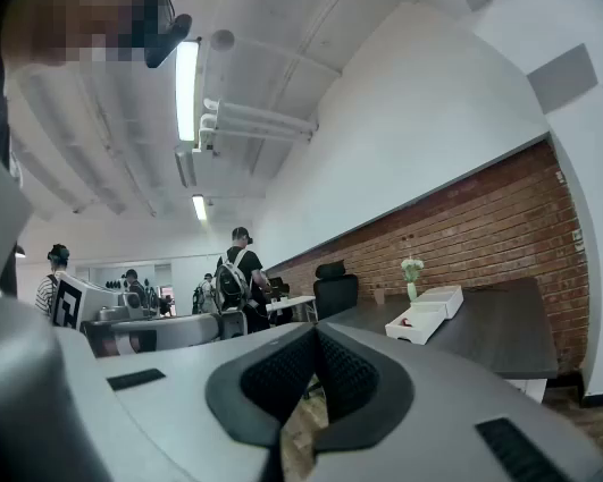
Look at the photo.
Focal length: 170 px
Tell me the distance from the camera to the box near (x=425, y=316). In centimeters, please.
64.1 cm

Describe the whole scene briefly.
This is a wide-angle view of a bright indoor workspace with a white ceiling, strip lights and a wall that is partly exposed brick. A dark table on the right holds an open white box and some flowers, with a black office chair nearby. Several people wearing headgear and backpacks stand in the background, and a gripper fills the foreground.

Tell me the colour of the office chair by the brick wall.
The office chair is black.

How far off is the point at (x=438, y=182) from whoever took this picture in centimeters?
83.0 cm

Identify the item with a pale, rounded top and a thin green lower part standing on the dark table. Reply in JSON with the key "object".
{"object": "flowers"}

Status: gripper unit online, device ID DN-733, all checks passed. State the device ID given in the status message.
The device ID is DN-733.

